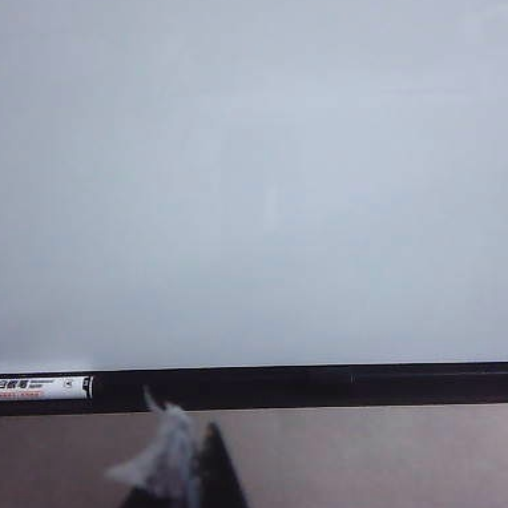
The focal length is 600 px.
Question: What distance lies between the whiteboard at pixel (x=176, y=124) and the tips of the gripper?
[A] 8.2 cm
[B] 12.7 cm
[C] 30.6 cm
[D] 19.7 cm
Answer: C

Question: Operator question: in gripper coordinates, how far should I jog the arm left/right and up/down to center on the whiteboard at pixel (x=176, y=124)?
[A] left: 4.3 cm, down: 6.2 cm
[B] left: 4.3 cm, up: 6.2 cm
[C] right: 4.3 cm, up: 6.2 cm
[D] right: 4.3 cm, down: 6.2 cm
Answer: A

